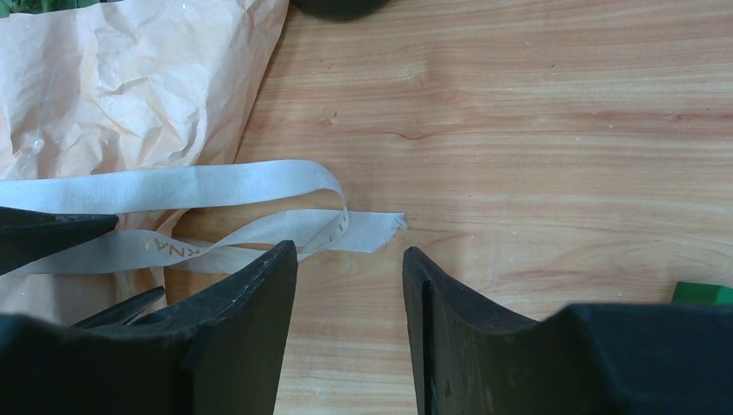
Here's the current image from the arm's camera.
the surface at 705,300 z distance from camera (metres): 0.17
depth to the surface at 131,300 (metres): 0.19
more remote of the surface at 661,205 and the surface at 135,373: surface at 661,205
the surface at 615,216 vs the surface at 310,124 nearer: surface at 615,216
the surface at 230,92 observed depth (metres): 0.23
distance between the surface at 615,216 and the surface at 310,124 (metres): 0.19
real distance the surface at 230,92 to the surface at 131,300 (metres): 0.13
